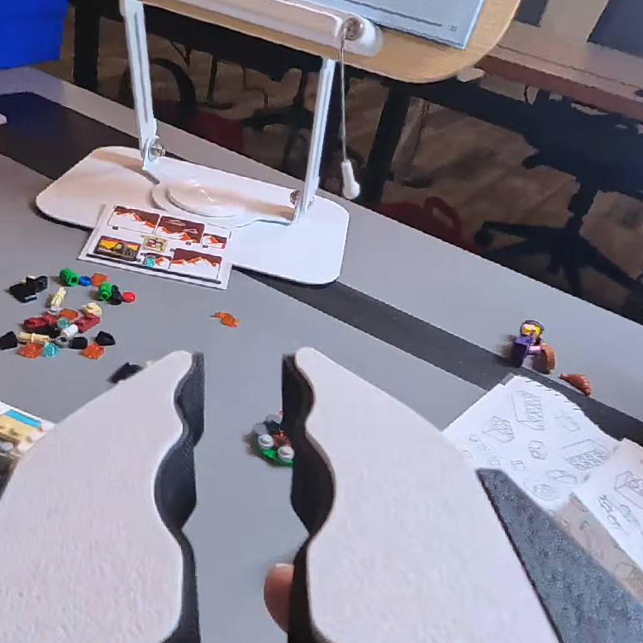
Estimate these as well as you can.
Seen from the camera, of the surface at column 626, row 88 and the surface at column 401, row 163 the further one is the surface at column 401, row 163.
Seen from the camera, of the surface at column 178, row 525 and the surface at column 250, row 306 the further one is the surface at column 250, row 306.
Seen from the camera, of the surface at column 150, row 395 and the surface at column 483, row 50 the further one is the surface at column 483, row 50.
The surface at column 607, row 106 appears at a camera distance of 150.0 cm.
The distance of the surface at column 178, row 525 from the surface at column 401, row 163 is about 249.2 cm.
